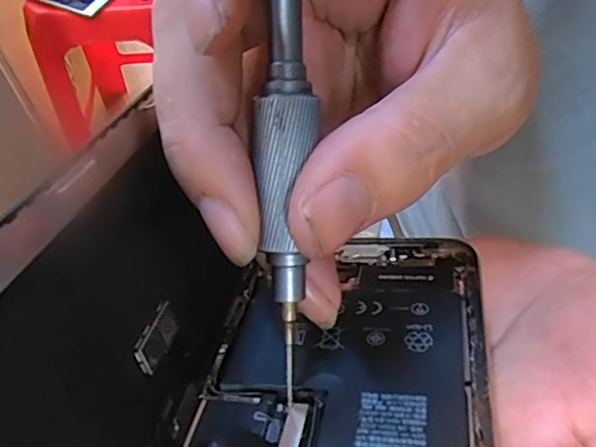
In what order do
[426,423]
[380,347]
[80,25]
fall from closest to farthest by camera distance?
1. [426,423]
2. [380,347]
3. [80,25]

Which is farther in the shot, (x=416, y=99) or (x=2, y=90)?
(x=2, y=90)

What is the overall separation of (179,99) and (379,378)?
0.079 meters

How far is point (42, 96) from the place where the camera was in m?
1.629

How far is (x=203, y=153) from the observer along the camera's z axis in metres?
0.118

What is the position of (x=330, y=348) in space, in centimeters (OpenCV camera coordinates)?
(0.8, 3.2, 15.0)

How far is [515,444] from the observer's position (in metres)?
0.124

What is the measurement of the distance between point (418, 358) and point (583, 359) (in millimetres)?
36

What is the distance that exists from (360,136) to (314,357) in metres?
0.059

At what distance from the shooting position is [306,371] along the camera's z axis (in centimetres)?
14.4

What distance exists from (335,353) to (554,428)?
51 millimetres

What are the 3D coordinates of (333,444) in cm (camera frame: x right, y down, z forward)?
(0.7, 4.7, 12.6)

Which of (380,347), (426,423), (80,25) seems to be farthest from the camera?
(80,25)

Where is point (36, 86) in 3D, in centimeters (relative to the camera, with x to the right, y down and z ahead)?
(-75.1, -39.3, 160.1)

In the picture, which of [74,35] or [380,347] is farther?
[74,35]

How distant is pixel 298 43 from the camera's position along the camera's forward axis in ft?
0.412

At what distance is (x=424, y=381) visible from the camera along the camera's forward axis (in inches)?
5.37

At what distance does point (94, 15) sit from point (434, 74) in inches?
34.16

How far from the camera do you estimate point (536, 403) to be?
0.129 m

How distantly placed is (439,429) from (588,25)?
0.199 m

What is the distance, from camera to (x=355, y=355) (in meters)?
0.146

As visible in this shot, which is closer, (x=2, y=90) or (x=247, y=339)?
(x=247, y=339)

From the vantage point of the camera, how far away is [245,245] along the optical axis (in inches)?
4.93
